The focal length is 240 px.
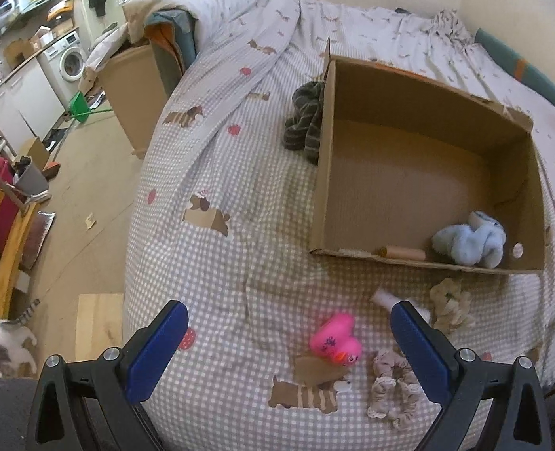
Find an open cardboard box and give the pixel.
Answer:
[320,183]

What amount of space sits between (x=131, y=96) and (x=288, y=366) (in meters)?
0.902

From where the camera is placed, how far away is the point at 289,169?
31.1 centimetres

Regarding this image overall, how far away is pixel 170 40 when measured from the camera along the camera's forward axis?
345 mm

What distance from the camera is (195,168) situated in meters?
0.316

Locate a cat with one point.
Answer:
(9, 347)

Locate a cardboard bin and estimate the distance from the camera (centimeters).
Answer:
(133, 80), 59.4 centimeters

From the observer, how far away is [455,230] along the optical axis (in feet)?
0.719

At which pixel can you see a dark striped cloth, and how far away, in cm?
(306,120), 31.0 cm

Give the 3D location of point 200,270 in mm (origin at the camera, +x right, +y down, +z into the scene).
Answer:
(-80, 46, 244)

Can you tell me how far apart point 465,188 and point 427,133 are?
95 mm

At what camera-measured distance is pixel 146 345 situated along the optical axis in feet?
0.231

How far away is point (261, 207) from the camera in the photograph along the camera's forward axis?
0.973 ft

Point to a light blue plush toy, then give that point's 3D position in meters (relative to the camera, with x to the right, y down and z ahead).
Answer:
(470, 242), at (0.198, 0.017, 0.193)

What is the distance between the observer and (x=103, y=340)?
511 mm

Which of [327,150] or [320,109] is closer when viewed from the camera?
[327,150]

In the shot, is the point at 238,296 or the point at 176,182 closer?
the point at 238,296

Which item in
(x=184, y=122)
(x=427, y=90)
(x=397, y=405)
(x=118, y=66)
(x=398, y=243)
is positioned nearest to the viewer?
(x=397, y=405)

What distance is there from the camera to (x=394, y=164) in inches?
10.96

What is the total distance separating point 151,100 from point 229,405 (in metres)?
0.862

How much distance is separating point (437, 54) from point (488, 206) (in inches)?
34.27

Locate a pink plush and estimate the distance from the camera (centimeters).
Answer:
(336,339), 17.5 centimeters

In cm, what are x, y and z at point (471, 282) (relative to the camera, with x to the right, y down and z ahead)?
(22.5, 6.6, 21.2)
